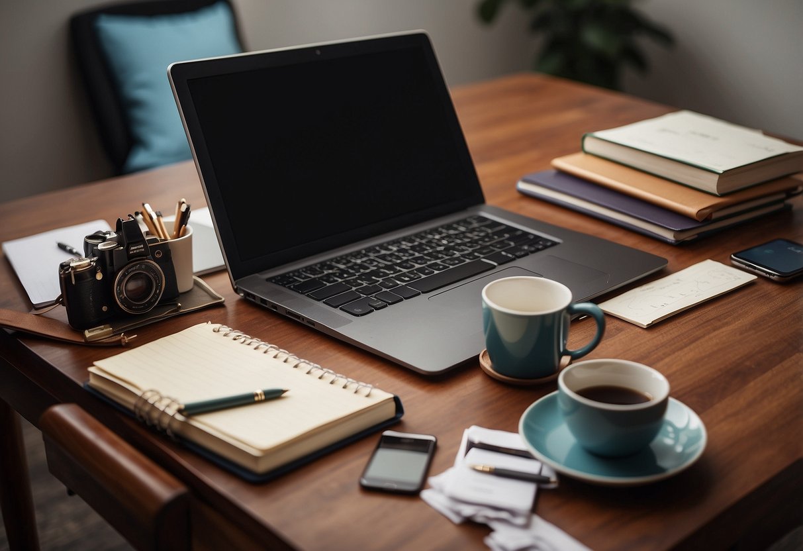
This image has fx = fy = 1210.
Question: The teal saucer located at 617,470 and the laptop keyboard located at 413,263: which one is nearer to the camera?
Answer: teal saucer

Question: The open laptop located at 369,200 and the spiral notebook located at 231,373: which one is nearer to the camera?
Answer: spiral notebook

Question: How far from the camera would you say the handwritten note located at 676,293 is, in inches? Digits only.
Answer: 40.5

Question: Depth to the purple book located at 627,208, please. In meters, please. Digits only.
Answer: 1.169

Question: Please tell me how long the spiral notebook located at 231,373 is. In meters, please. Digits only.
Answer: 0.225

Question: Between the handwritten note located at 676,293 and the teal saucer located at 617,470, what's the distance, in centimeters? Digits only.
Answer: 26.7

